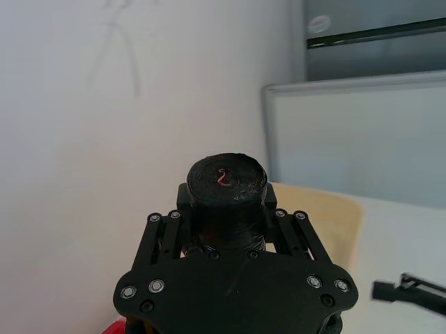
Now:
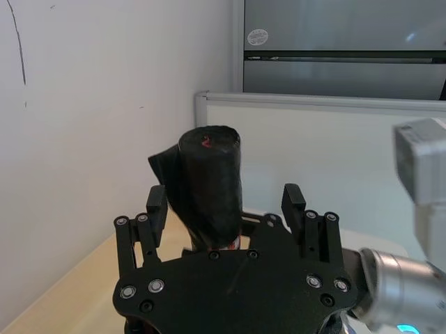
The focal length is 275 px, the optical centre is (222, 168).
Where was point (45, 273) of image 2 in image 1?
hidden
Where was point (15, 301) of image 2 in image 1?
hidden
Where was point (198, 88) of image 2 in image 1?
[265, 82]
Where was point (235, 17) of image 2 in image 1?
[295, 8]
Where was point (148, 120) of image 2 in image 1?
[226, 116]
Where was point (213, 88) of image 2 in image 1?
[279, 81]
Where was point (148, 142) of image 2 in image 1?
[226, 135]
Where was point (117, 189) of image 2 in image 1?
hidden
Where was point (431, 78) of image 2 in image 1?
out of view
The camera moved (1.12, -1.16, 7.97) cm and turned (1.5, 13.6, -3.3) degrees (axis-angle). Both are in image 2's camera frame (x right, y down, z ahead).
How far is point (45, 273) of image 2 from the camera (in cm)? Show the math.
Match in image 1: hidden, so can't triangulate
Depth by eye ≈ 39.0 cm
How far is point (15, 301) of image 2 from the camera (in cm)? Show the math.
Match in image 1: hidden, so can't triangulate
Depth by eye ≈ 35.4 cm
